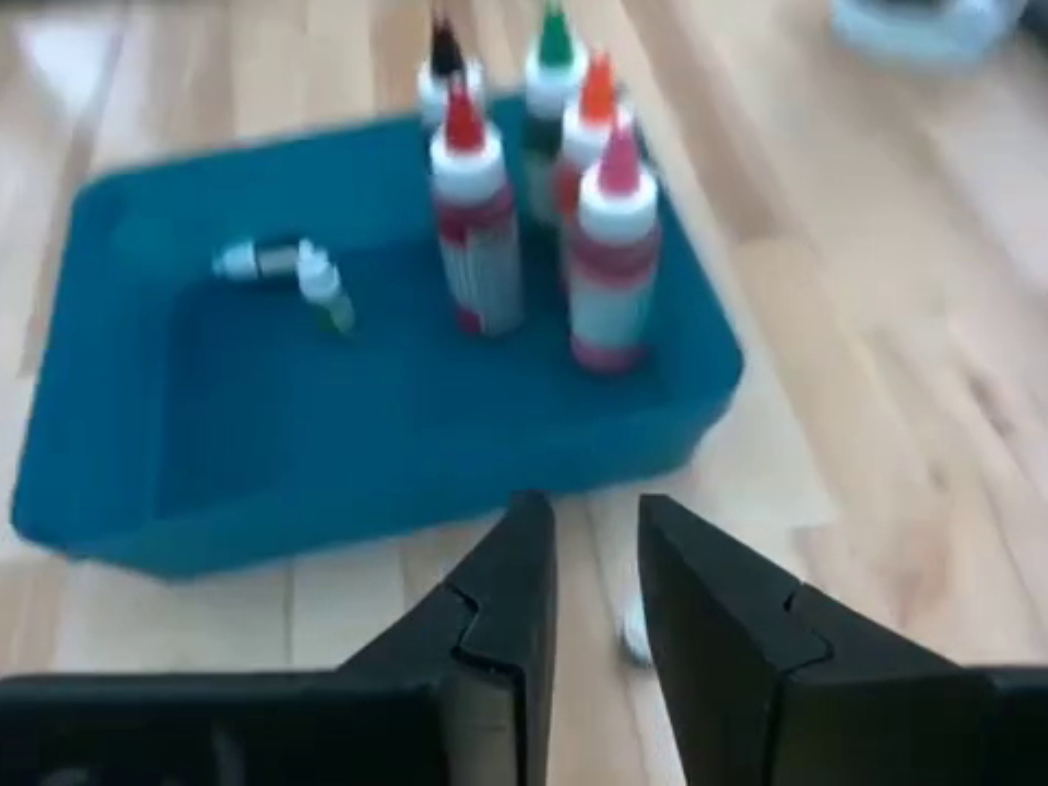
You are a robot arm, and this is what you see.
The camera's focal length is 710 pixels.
> The blue tray at (247,439) stays put; if you carried the bottle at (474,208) there, would you move it right or left across the image?
left
> width of the bottle less than 1.4 cm? Write 1 for yes and 0 for no.
0
> Considering only the image's vertical axis, to reach the blue tray at (247,439), which way does the bottle need to move?
down
